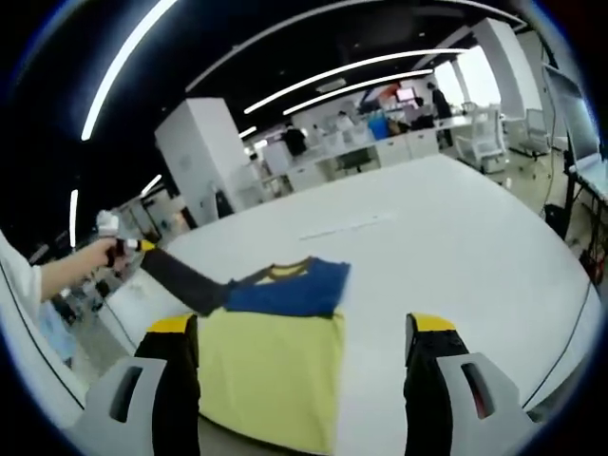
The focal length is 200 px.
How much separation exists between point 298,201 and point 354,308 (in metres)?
0.804

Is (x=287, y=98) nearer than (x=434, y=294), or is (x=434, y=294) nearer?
(x=434, y=294)

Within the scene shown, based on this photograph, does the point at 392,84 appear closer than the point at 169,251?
No

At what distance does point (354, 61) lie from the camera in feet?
11.554

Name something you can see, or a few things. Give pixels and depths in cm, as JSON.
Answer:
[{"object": "dark grey sleeve", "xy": [180, 278], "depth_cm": 48.7}, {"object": "white table", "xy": [456, 247], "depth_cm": 33.4}, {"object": "thin pale strip", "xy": [348, 225], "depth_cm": 62.4}]

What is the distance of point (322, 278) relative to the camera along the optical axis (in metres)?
0.443

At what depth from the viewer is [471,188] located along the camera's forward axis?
1.581 feet

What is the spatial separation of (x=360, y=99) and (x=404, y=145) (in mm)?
7323

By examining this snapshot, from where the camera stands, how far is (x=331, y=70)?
12.450 feet

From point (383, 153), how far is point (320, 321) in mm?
2279

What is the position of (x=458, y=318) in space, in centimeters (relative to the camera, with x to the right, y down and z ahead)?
(23.9, 13.7, 21.3)

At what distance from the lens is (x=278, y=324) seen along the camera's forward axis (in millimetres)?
369

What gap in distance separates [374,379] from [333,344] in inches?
3.71

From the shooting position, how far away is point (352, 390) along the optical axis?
0.201m

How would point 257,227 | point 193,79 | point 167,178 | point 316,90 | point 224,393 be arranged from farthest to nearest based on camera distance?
point 316,90, point 167,178, point 193,79, point 257,227, point 224,393

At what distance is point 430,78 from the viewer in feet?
17.288

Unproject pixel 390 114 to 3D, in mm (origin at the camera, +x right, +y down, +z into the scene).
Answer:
(3861, -4886, 7015)

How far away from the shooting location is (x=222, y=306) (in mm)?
486
